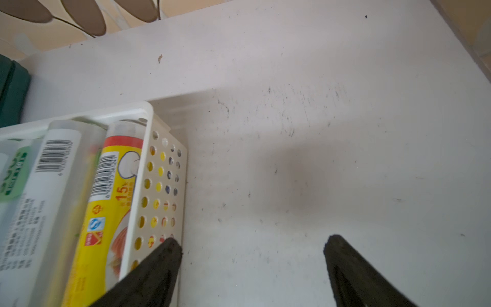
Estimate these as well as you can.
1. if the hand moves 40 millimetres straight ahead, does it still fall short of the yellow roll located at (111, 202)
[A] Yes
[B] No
A
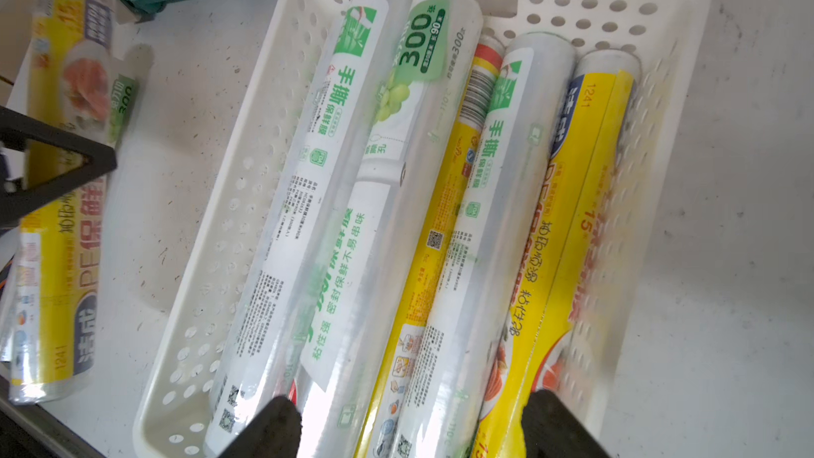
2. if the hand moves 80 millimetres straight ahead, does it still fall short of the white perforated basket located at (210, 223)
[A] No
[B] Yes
B
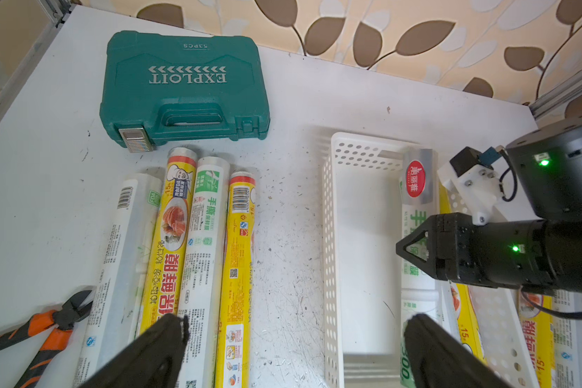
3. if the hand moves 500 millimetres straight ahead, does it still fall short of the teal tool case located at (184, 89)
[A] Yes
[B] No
B
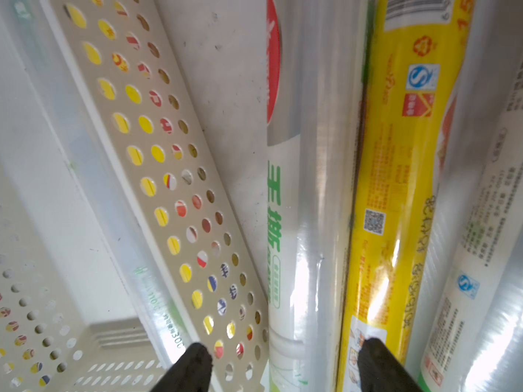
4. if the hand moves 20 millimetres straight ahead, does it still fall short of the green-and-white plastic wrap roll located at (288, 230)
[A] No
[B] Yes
B
